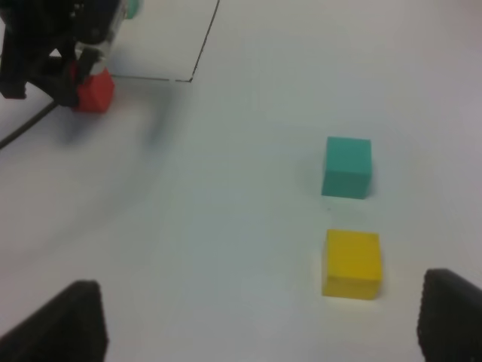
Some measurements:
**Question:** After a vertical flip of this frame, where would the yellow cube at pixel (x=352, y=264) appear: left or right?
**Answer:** right

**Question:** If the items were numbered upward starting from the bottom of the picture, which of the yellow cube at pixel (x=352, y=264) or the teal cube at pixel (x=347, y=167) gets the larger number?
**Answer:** the teal cube

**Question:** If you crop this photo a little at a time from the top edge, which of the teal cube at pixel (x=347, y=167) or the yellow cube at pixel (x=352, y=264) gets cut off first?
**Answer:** the teal cube

